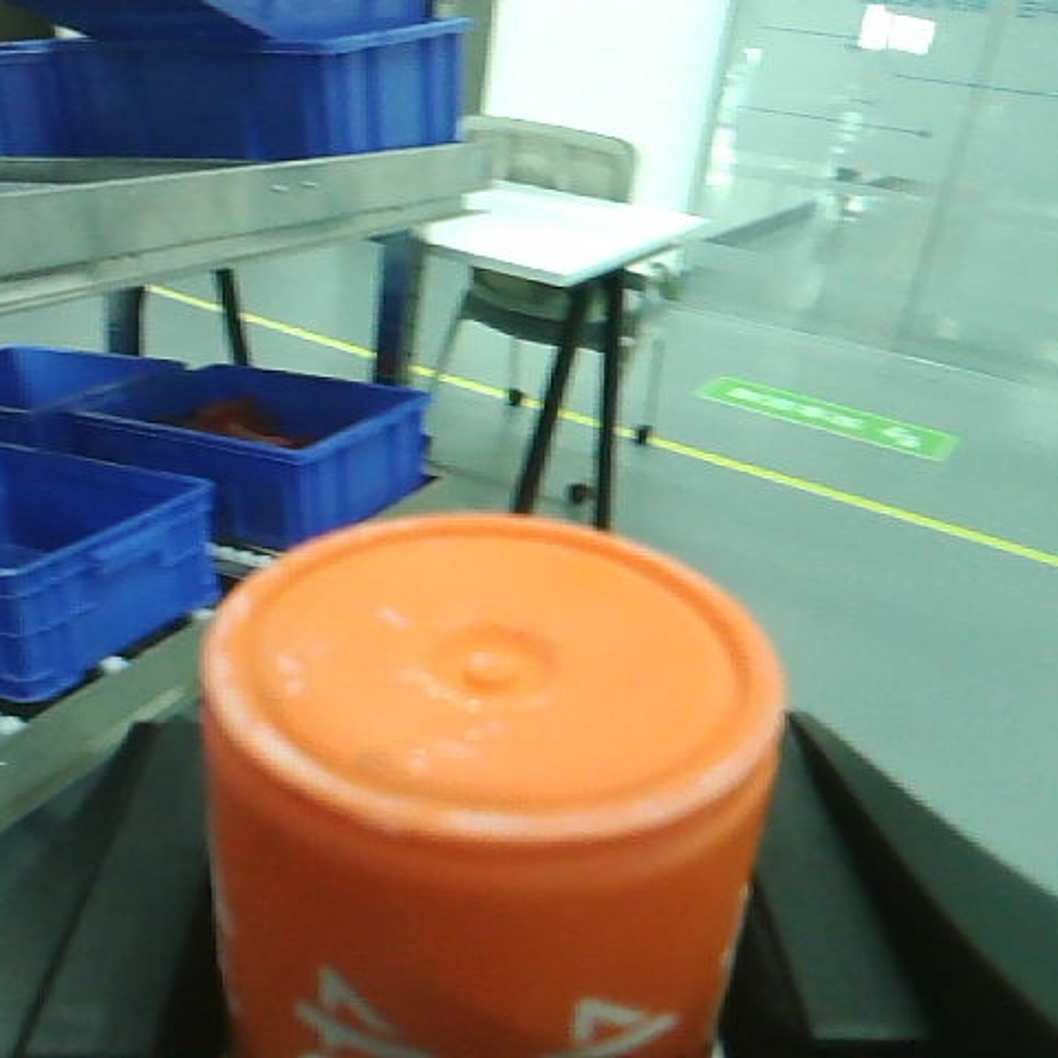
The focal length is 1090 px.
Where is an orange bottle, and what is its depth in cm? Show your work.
Pixel: (492, 728)
Endpoints: (210, 786), (770, 786)
Size in the image = 770 - 210 = 560 px
Actual size ~ 4.2 cm
Distance from the camera = focal length * actual size / size in the image = 1090 * 4.2 / 560 = 8.2 cm
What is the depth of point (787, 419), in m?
4.60
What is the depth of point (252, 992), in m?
0.08
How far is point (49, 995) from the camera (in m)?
0.07
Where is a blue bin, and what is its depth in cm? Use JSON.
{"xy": [283, 497], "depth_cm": 158.8}
